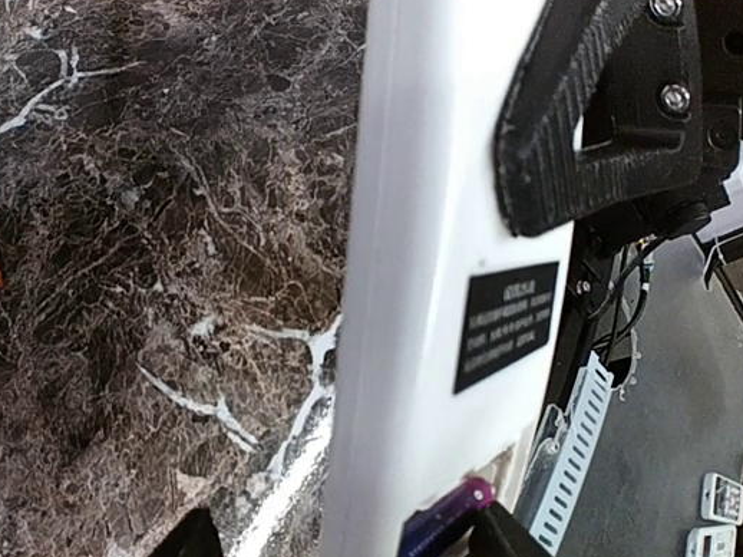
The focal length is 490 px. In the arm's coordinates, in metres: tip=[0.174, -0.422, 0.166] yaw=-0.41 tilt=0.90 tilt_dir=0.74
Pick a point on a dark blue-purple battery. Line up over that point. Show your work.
Dark blue-purple battery: pixel (431, 531)
Where the gripper would land: (346, 529)
Gap right in the picture ≈ 0.007 m
Gap up in the picture ≈ 0.001 m
Picture right, in the arm's axes = (cos(yaw), sin(yaw)) = (cos(-0.41), sin(-0.41)) = (0.917, -0.399)
Picture up, in the arm's axes = (-sin(yaw), cos(yaw)) = (0.399, 0.917)
Move = gap right × picture right + gap up × picture up = 0.007 × (0.917, -0.399) + 0.001 × (0.399, 0.917) = (0.007, -0.002) m
Goal = tip + move = (0.174, -0.422) + (0.007, -0.002) = (0.181, -0.424) m
Length of the move = √(0.007² + (-0.002)²) = 0.007 m
Lined up to begin with (within 0.02 m)? 0.007 < 0.02, so yes
